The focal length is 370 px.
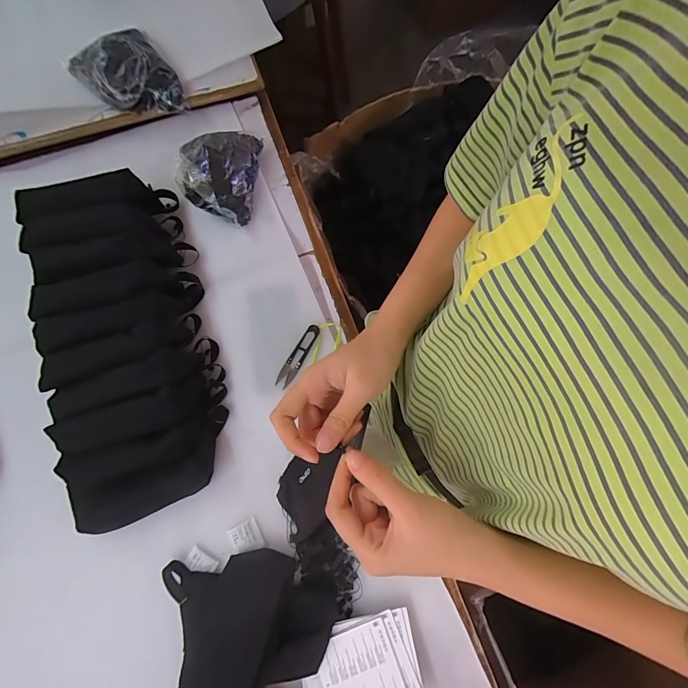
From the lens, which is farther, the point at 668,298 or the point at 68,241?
the point at 68,241

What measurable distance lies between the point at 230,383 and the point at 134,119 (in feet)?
1.557

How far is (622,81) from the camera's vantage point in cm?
17.0

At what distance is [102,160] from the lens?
62.4 centimetres

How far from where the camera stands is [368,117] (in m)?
0.909

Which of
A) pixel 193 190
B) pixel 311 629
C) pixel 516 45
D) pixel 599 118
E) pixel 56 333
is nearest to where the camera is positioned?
pixel 599 118

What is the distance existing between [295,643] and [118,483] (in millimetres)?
286

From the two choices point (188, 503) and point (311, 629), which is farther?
point (188, 503)

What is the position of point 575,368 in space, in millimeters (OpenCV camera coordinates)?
(115, 12, 181)

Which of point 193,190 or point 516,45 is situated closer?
point 193,190

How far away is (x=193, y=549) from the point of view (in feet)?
1.580

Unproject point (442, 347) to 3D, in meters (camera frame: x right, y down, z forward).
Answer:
(0.073, 0.003, 0.270)

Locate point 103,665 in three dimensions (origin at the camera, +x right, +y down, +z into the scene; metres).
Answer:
(-0.302, 0.403, 0.458)

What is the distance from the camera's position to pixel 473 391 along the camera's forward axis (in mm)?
263

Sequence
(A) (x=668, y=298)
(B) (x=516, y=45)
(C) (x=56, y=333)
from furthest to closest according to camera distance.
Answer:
(B) (x=516, y=45) → (C) (x=56, y=333) → (A) (x=668, y=298)

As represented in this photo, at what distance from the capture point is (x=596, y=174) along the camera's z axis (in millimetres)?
174

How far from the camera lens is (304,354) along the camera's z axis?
1.760 ft

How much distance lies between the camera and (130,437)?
1.491ft

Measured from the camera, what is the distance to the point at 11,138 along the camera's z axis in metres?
0.586

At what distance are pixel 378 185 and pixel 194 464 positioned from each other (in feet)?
2.625

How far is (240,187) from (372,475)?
502 mm

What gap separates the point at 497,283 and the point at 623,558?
0.487 feet

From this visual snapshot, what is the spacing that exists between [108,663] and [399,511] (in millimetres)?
490
